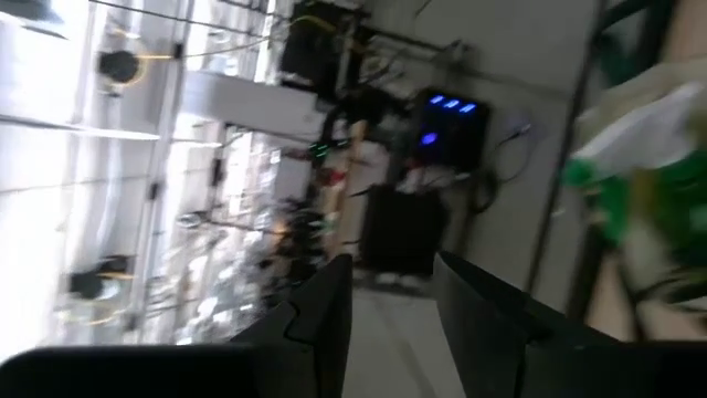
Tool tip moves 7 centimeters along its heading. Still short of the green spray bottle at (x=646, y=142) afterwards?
Yes.
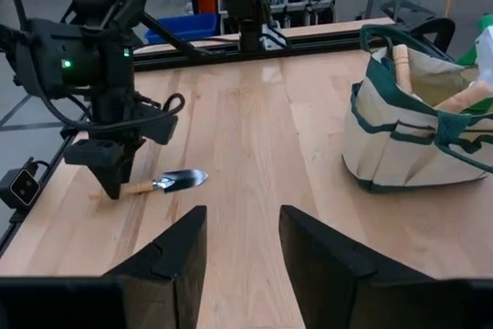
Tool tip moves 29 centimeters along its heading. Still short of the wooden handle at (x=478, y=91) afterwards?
No.
